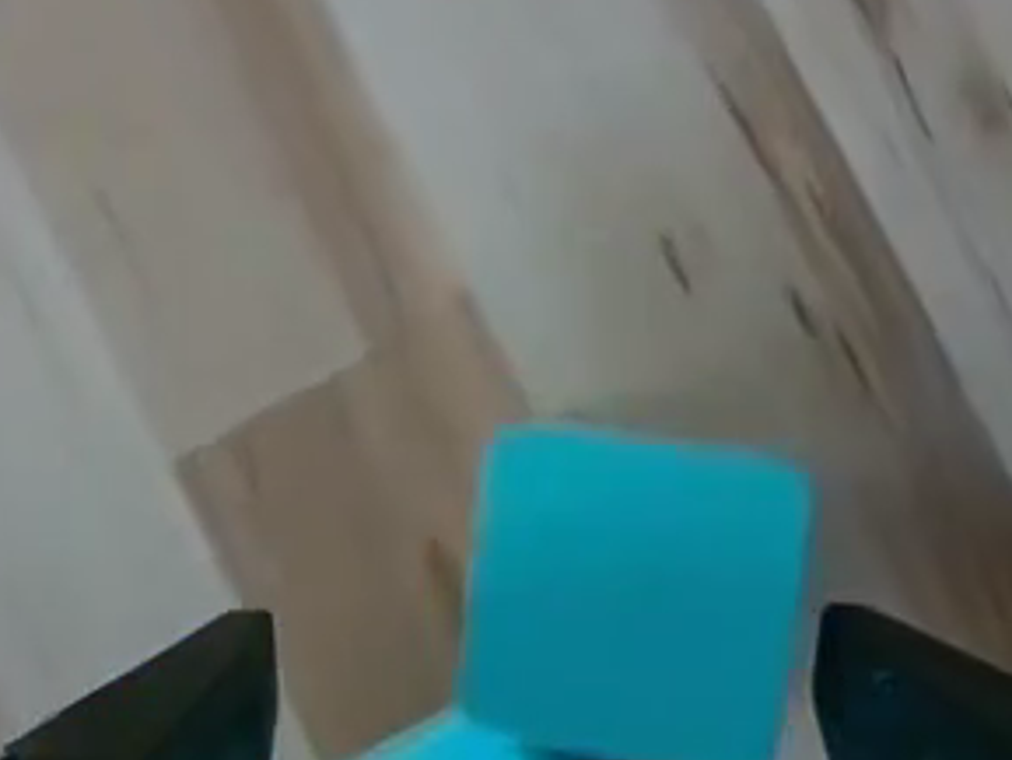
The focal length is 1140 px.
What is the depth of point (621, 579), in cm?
10.1
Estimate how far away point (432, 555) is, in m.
0.14
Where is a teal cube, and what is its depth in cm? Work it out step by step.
Location: (642, 534)
Edges: (471, 576), (804, 623)
Size in the image = √((804 − 471)² + (623 − 576)²) = 336 px
Physical size ≈ 2.9 cm
Depth = focal length × physical size / size in the image = 1140 × 2.9 / 336 = 9.8 cm
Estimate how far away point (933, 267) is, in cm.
12.3
